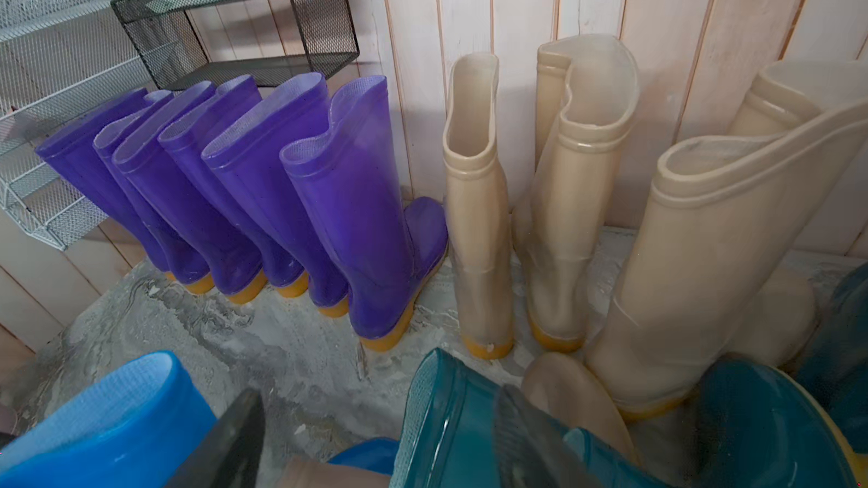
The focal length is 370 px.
The beige rain boot located at 586,65 is the target. How far do I shift sideways and vertically to align? In cm, please.
Answer:
Slide 16.8 cm right and 4.5 cm up.
how much further does the gripper need to advance to be level with the beige rain boot located at 586,65
In cm, please.
Answer:
I'd say 25.7 cm.
From this vantage point, how far off is the end purple boot located at 386,243? In cm, please.
Answer:
The camera is 37.0 cm from the end purple boot located at 386,243.
